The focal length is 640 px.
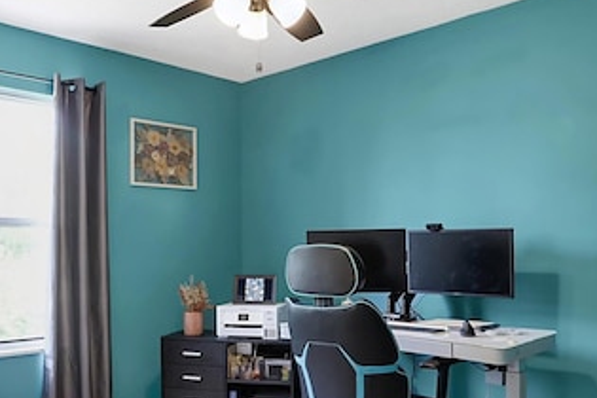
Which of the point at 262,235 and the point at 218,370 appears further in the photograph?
the point at 262,235

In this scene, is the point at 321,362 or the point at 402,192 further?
the point at 402,192

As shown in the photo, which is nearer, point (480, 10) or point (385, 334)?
point (385, 334)

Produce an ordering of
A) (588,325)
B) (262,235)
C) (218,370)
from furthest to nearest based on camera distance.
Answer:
(262,235), (218,370), (588,325)

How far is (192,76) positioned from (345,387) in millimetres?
2708

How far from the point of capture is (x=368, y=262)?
3577mm

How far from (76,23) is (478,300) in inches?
105

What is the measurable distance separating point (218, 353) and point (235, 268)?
1.13 meters

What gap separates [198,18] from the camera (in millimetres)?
3529

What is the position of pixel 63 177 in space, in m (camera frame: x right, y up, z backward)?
(-1.37, 0.12, -3.67)

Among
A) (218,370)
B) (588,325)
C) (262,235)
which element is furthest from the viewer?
(262,235)

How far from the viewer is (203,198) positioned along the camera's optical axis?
180 inches

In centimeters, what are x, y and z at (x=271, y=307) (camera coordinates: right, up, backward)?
(-16, -64, -368)

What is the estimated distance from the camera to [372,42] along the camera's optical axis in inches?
159

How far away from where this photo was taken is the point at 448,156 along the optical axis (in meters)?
3.68

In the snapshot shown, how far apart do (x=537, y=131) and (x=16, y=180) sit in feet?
9.42

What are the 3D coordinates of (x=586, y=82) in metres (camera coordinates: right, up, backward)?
(1.36, 0.54, -3.21)

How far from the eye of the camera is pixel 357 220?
4.08 m

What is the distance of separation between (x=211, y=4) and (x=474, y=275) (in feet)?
5.78

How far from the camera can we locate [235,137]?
4.85m

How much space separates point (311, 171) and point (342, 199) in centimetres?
33

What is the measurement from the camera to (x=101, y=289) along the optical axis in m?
3.74

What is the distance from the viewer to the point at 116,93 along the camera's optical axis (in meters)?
4.10
